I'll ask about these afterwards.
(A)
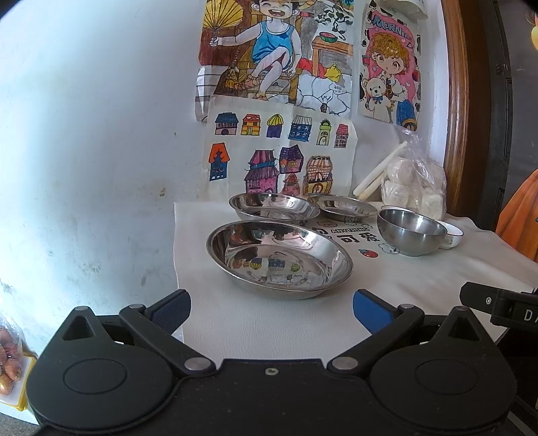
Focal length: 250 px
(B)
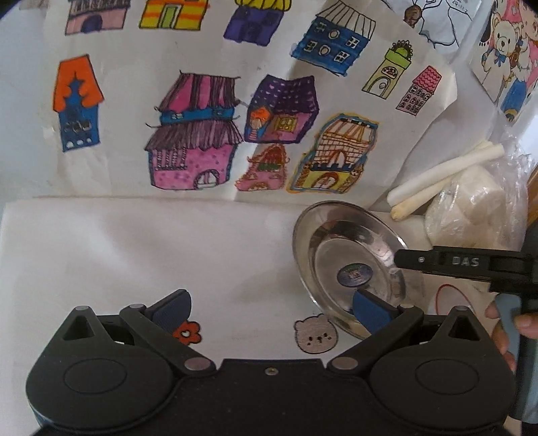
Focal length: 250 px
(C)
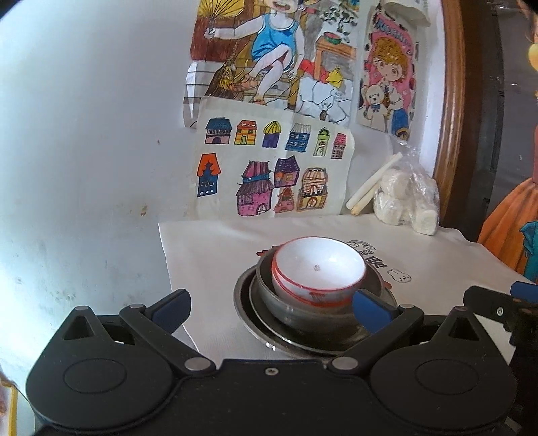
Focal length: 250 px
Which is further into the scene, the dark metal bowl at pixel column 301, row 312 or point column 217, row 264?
Point column 217, row 264.
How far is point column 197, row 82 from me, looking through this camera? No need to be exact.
35 centimetres.
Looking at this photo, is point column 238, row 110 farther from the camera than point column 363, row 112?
No.
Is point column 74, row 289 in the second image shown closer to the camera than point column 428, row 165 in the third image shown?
Yes.
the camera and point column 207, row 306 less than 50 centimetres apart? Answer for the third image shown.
Yes.
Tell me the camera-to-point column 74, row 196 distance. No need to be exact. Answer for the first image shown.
41 centimetres.
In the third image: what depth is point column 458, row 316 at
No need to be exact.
7 centimetres.
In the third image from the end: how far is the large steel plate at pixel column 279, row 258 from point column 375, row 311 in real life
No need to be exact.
20 centimetres.
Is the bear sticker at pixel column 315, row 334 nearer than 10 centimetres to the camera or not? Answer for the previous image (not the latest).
No.
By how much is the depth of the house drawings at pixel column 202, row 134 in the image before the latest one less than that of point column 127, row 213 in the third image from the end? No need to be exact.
29 centimetres.
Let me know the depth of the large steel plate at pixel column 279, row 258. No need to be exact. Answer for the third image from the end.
30 centimetres.
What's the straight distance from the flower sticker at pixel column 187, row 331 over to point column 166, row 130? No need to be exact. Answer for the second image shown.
15 centimetres.
